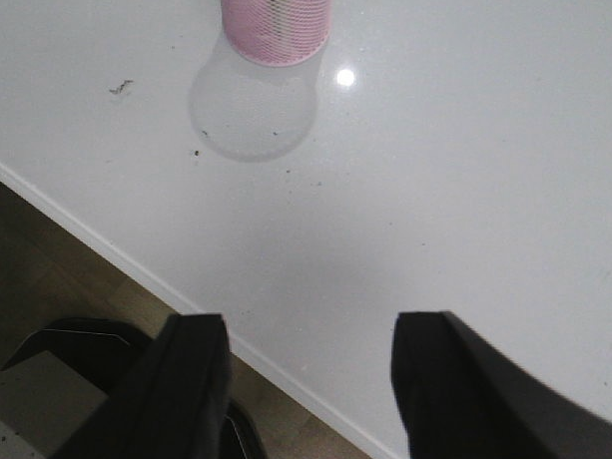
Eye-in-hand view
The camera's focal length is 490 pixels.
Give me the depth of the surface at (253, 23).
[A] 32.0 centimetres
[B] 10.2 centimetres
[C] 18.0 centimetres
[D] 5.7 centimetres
[A] 32.0 centimetres
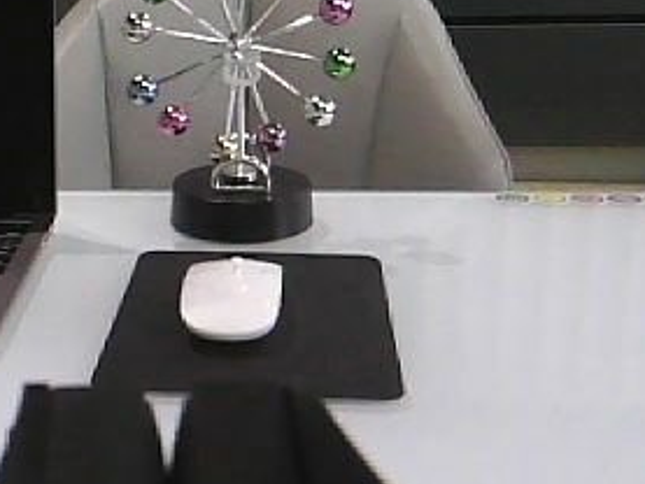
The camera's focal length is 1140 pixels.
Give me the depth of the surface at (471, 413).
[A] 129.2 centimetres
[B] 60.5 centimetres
[B] 60.5 centimetres
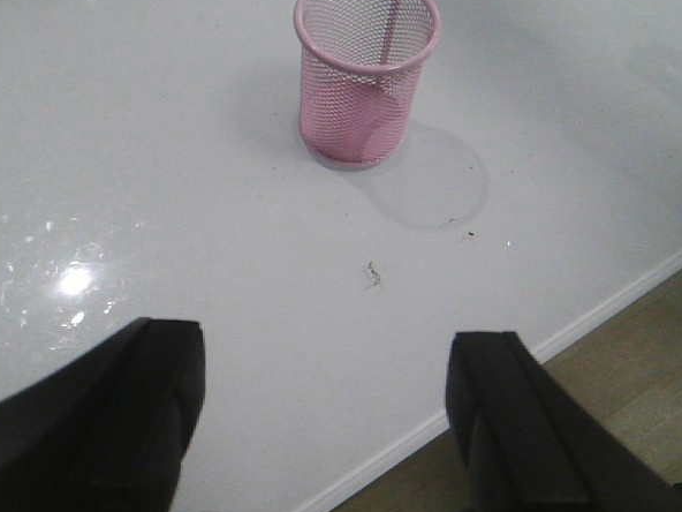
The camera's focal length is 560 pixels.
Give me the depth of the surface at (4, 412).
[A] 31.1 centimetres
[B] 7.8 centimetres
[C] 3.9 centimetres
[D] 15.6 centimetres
[B] 7.8 centimetres
